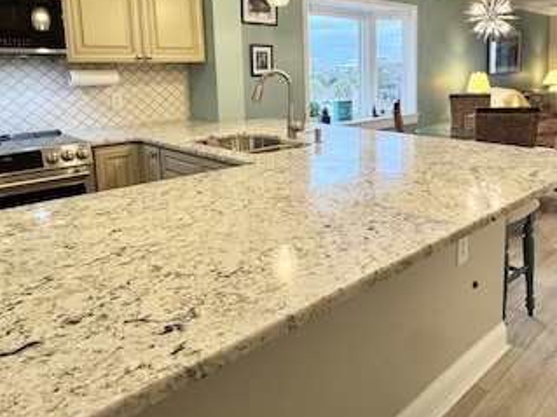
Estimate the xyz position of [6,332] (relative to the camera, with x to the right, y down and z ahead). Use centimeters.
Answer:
(-40, 18, 84)

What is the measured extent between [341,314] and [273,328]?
1.97ft

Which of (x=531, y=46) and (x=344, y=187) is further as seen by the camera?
(x=531, y=46)

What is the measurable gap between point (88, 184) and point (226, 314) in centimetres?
242

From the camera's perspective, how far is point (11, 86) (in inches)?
123

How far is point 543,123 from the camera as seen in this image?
4.37 metres

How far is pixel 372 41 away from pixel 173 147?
10.5 ft

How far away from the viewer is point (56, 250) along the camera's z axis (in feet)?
3.82

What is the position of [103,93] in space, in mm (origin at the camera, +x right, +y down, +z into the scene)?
(-1209, -859, 3447)

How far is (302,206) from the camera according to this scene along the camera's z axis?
4.39ft

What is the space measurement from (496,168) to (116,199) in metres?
1.31

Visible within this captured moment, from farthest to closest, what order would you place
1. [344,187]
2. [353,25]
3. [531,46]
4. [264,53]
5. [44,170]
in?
1. [531,46]
2. [353,25]
3. [264,53]
4. [44,170]
5. [344,187]

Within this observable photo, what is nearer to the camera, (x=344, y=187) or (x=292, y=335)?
(x=292, y=335)

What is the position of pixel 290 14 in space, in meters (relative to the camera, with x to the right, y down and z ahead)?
(0.13, -1.81, 4.03)

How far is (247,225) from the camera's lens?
4.00ft

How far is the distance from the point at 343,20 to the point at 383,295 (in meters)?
4.04

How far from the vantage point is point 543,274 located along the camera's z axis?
2.70 metres

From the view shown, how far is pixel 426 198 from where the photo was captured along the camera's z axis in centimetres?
132

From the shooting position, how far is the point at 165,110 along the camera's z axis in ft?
12.3

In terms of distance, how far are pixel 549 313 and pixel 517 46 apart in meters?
6.25

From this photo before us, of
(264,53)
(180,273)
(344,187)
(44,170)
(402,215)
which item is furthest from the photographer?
(264,53)

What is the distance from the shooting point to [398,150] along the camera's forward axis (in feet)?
6.56

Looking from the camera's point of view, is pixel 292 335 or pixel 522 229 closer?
pixel 292 335
